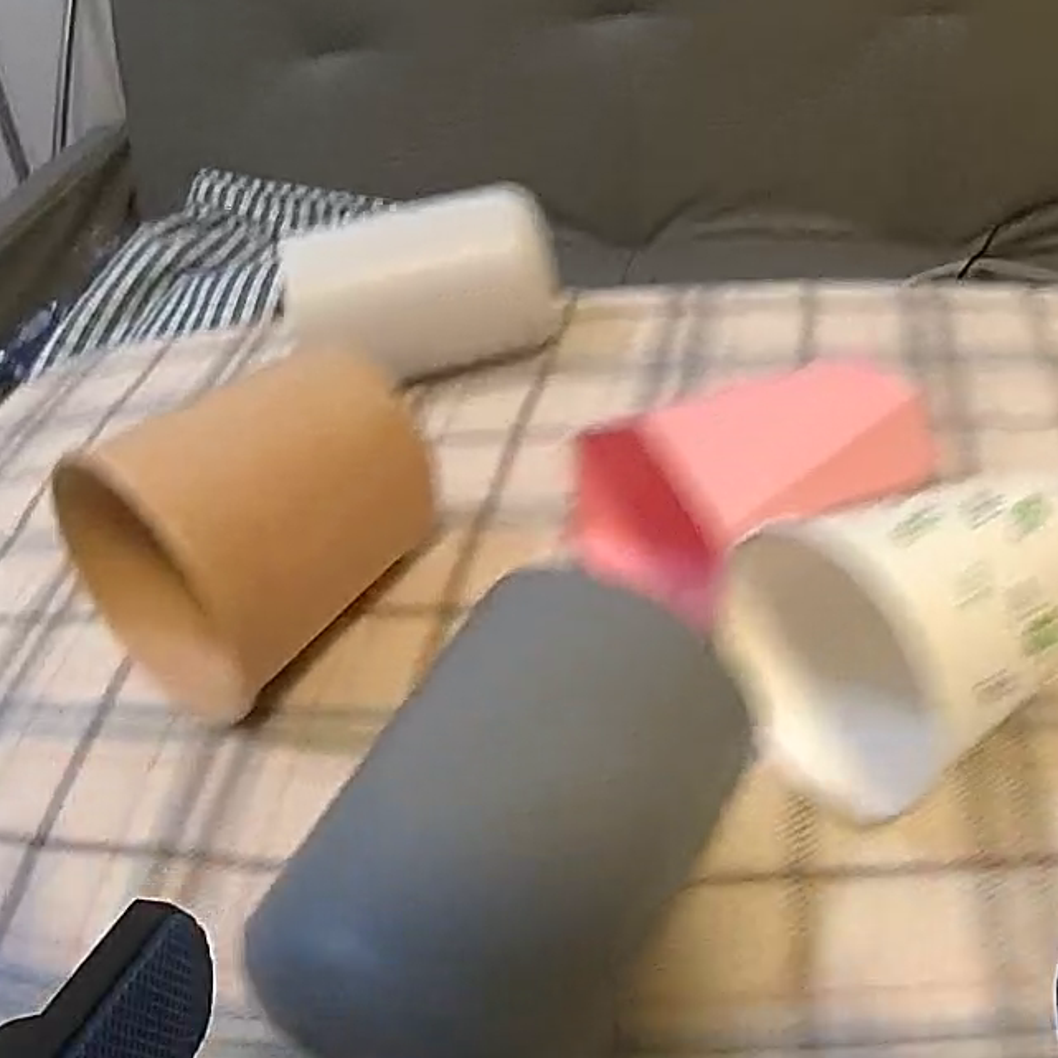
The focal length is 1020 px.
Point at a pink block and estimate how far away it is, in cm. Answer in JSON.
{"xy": [672, 484], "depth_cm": 26.8}
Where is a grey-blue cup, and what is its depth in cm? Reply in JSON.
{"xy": [453, 930], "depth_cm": 15.4}
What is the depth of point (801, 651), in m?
0.249
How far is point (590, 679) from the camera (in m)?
0.185
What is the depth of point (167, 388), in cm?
42.9
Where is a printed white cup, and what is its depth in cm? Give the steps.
Pixel: (883, 632)
Edges: (884, 503), (947, 768)
Size in the image = sqrt((947 - 884)**2 + (768 - 503)**2) = 272 px
Actual size ~ 5.8 cm
Depth = focal length * actual size / size in the image = 1020 * 5.8 / 272 = 21.8 cm
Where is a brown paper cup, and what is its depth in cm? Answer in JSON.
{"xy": [223, 529], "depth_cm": 23.4}
